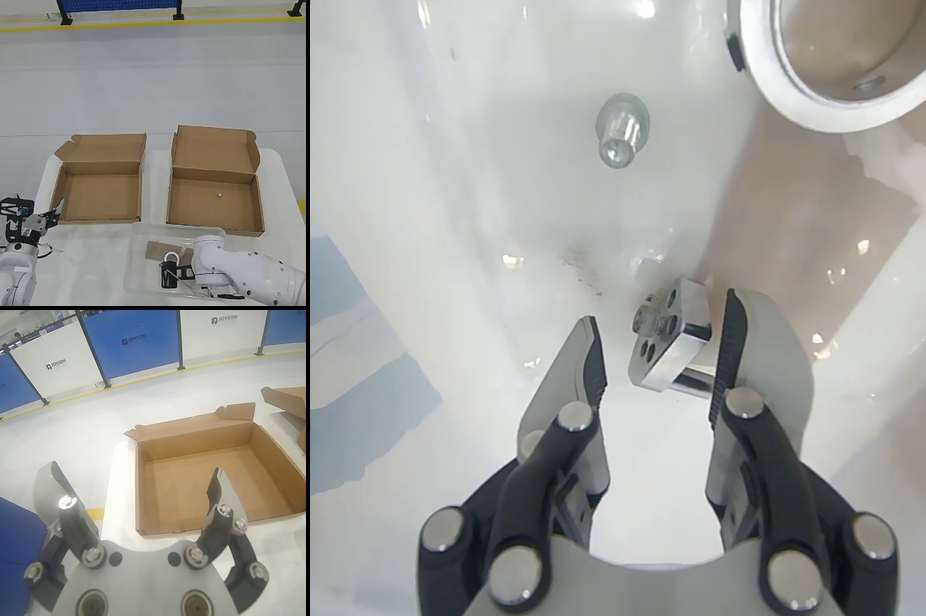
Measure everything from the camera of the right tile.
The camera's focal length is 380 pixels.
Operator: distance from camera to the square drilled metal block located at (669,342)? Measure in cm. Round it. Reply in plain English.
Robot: The depth of the square drilled metal block located at (669,342) is 12 cm.
